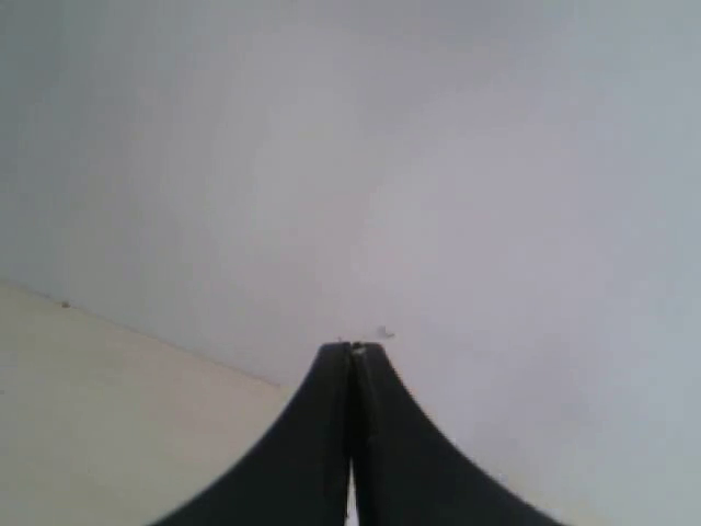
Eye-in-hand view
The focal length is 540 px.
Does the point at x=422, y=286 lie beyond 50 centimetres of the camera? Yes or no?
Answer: Yes
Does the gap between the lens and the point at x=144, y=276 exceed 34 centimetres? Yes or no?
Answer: Yes
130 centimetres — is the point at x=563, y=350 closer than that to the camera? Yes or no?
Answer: Yes
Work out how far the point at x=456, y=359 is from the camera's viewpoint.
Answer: 71.5 centimetres
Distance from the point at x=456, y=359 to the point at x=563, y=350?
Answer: 14.1 centimetres
